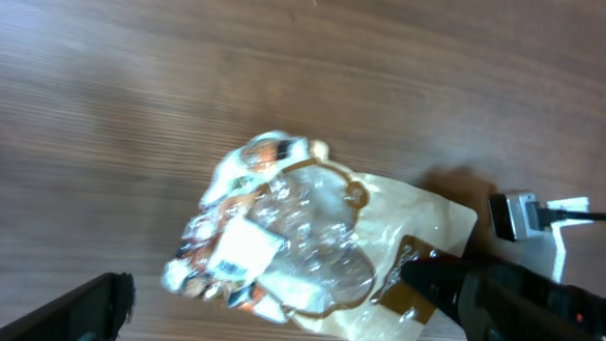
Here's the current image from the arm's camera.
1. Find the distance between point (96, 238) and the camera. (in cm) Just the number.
25.4
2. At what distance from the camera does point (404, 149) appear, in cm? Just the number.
30.0
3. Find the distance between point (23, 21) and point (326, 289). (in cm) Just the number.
30.2
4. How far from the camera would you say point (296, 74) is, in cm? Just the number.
26.7
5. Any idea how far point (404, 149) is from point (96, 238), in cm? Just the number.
26.3
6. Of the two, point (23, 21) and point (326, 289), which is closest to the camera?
point (23, 21)
